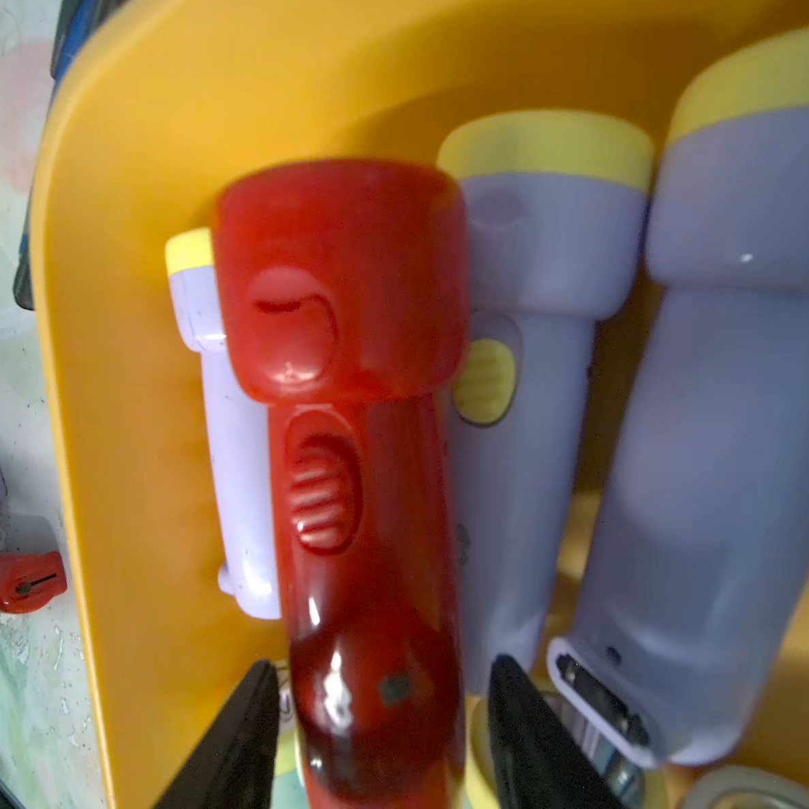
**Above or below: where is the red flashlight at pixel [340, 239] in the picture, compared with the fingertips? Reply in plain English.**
In the picture, the red flashlight at pixel [340, 239] is above the fingertips.

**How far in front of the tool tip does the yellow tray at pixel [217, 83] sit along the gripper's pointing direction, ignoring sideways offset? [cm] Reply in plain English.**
Along the tool axis, the yellow tray at pixel [217, 83] sits beyond the tool tip by 6.9 cm.

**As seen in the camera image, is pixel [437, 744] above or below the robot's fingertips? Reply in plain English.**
In the camera image, pixel [437, 744] is below the robot's fingertips.

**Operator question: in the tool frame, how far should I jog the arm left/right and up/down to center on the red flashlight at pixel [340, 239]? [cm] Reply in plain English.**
In the gripper's own frame, pointing the fingers straight at the red flashlight at pixel [340, 239] calls for a shift of 0.5 cm to the left and 7.9 cm up.

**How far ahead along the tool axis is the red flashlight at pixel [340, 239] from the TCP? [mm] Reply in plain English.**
Projected onto the approach axis, the distance from the fingertips to the red flashlight at pixel [340, 239] comes to 9 mm.

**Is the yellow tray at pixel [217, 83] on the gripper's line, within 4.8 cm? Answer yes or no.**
No.

